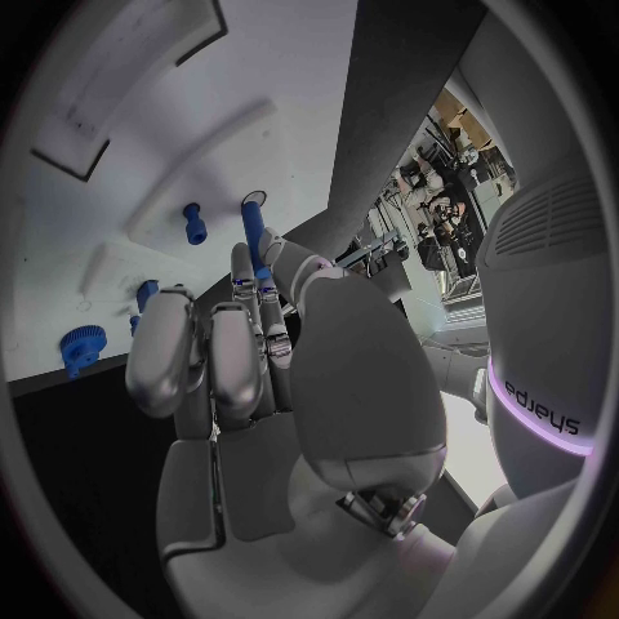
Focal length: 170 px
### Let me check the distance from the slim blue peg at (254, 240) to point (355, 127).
~0.122 metres

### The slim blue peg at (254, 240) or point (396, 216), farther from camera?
Point (396, 216), by depth.

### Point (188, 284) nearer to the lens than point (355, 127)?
no

